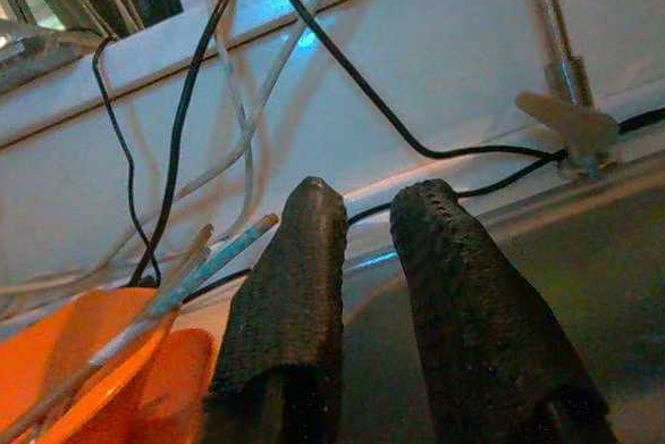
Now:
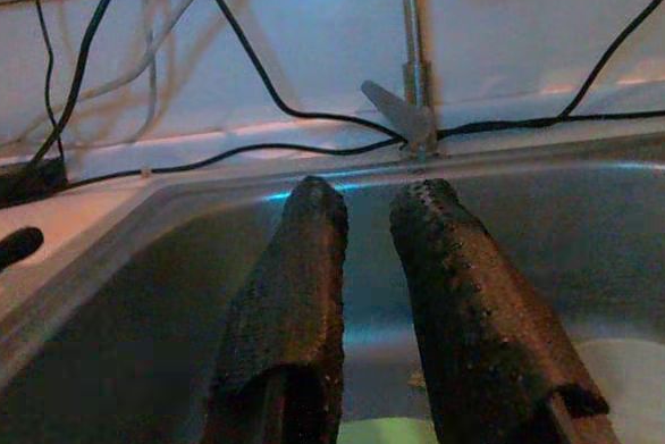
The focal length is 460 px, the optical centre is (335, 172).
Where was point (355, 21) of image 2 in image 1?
[467, 37]
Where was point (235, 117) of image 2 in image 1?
[345, 181]
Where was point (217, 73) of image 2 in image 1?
[317, 136]
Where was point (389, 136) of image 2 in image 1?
[537, 158]
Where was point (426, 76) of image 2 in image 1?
[579, 73]
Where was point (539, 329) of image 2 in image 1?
on the gripper
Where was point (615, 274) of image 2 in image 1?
out of view
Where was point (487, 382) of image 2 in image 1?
on the gripper
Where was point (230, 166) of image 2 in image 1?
[355, 238]
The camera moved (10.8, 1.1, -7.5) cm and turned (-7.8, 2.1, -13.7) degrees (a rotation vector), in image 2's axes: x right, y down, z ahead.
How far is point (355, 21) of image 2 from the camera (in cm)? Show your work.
Same point in image 1: (467, 37)
Lens distortion: small
With the camera's turn undone = (467, 37) rotated by (7.8, -2.1, 13.7) degrees = (491, 4)
Parallax in x = 491 − 355 = 136 px
Pixels from centre = 491 − 335 = 156 px
Depth = (focal length × move right − pixels from centre × move ahead) ÷ parallax = (460 × 10.8 − 156 × (-7.5)) ÷ 136 = (4968 − (-1170)) ÷ 136 = 6138 ÷ 136 = 45.1 cm
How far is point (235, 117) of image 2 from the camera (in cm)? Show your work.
Same point in image 1: (345, 181)
Lens distortion: small
With the camera's turn undone = (345, 181) rotated by (7.8, -2.1, 13.7) degrees = (333, 119)
Parallax in x = 333 − 235 = 98 px
Pixels from centre = 333 − 335 = -2 px
Depth = (focal length × move right − pixels from centre × move ahead) ÷ parallax = (460 × 10.8 − (-2) × (-7.5)) ÷ 98 = (4968 − 15) ÷ 98 = 4953 ÷ 98 = 50.5 cm
